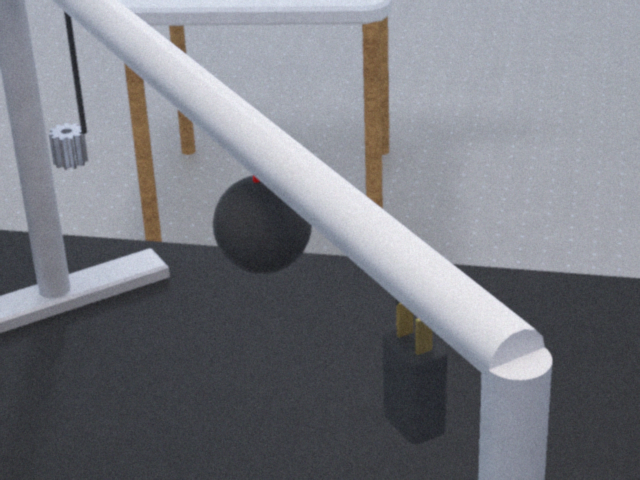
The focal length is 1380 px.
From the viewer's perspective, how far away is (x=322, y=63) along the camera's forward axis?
3.030 m

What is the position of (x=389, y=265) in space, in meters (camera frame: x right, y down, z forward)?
(0.024, 0.009, 0.476)

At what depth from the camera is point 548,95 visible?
2.852m

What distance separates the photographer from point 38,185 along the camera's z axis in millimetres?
901

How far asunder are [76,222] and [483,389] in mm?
2099

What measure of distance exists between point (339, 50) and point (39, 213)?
2224 mm

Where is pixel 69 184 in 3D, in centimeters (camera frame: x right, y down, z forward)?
(-47.4, -10.5, 260.1)

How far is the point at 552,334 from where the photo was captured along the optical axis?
91.0cm

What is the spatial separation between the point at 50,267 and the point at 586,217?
5.356ft

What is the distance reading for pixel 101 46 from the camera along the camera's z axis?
10.351 feet

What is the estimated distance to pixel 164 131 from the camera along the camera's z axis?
2.776 m

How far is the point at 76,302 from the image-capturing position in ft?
3.124

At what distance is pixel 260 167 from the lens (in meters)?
0.547

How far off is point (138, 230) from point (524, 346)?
6.722 feet

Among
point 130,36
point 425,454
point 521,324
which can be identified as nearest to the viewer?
point 521,324

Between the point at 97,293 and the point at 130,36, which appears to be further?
the point at 97,293

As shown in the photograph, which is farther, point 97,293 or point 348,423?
point 97,293
